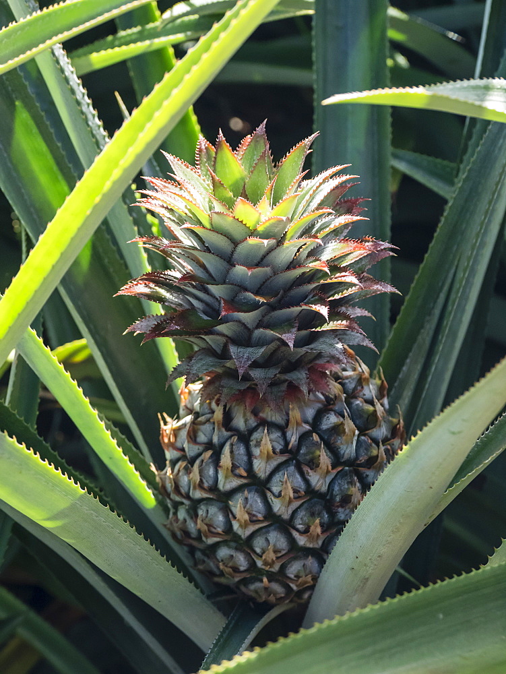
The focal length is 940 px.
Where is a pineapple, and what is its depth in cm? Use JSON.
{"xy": [265, 362], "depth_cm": 48.2}
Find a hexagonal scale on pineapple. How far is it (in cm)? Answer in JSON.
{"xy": [233, 464], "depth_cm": 47.5}
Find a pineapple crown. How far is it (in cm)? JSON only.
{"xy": [257, 271], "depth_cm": 45.7}
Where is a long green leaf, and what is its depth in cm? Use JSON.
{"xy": [105, 447], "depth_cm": 47.5}
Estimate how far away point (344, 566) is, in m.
0.450
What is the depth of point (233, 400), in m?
0.476
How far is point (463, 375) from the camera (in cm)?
61.9
